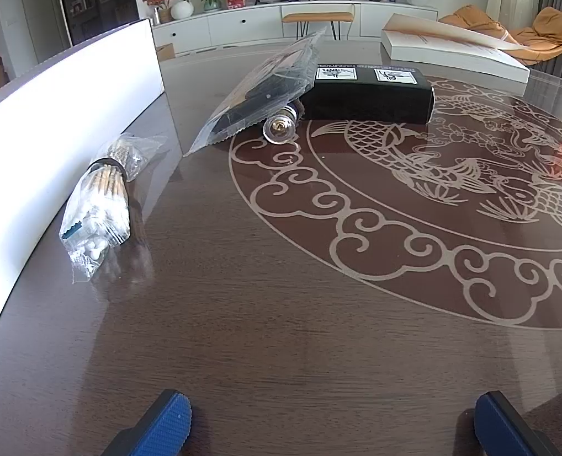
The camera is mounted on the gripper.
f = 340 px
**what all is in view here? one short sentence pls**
A bag of cotton swabs, a clear plastic bag, a small metallic cylinder, a black box, white box-like items and two blue gripper tips.

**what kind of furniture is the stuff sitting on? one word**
Table

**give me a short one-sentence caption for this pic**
A gripper reaches over a dark, ornately patterned table with a few packaged items on it.

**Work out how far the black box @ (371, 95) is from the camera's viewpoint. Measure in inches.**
9.4

